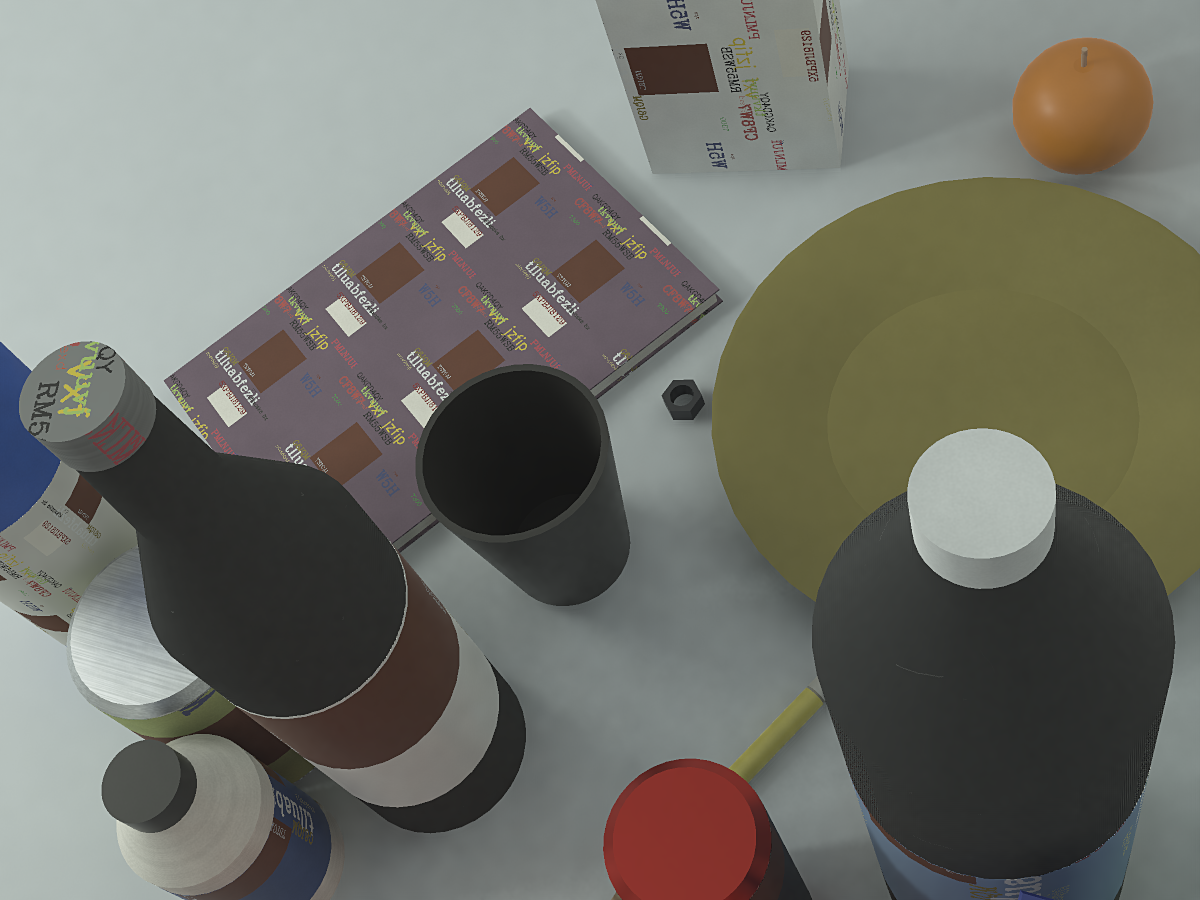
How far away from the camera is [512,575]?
650 mm

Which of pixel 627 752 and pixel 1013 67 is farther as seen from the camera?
pixel 1013 67

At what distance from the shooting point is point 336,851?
0.648 m

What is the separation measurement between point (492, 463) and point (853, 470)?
0.505 feet

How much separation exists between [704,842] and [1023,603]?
179 millimetres

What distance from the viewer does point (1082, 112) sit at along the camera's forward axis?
0.684 metres

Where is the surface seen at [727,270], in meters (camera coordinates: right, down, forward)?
(0.060, -0.084, 0.748)

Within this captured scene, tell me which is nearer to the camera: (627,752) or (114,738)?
(627,752)

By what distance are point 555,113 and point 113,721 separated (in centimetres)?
36.8

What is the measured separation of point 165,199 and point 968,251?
424 mm

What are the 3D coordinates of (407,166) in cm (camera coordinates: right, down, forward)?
(-10.0, -14.7, 82.4)

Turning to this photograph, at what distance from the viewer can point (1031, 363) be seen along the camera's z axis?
0.684m

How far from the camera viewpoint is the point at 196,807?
567 millimetres

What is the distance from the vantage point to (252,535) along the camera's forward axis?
18.41 inches

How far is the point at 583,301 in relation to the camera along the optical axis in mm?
745

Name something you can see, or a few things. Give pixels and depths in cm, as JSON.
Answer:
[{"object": "bottle", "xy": [219, 823], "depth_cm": 57.2}, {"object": "plate", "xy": [962, 348], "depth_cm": 69.5}]

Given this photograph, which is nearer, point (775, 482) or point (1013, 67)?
point (775, 482)

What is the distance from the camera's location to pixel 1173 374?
26.01 inches
